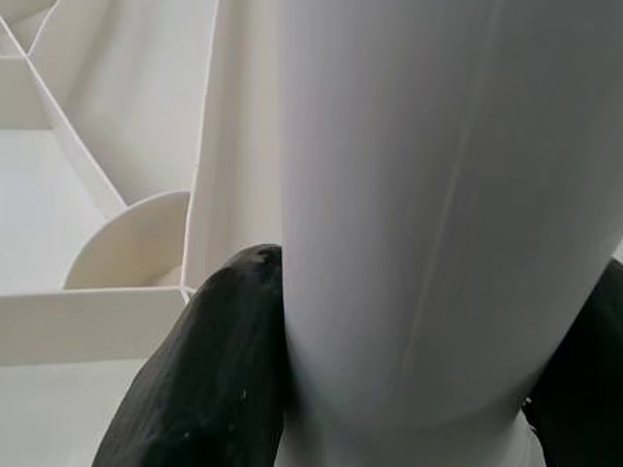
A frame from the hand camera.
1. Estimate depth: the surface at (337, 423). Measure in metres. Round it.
The depth is 0.07 metres.
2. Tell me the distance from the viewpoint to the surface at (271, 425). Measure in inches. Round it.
It's roughly 3 inches from the lens.
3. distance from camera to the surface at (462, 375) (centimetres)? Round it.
The surface at (462, 375) sits about 6 centimetres away.
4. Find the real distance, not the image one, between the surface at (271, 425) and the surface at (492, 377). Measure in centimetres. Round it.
Best guess: 3 centimetres.
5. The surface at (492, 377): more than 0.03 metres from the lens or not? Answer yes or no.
yes
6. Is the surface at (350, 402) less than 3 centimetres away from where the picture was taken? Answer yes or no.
no
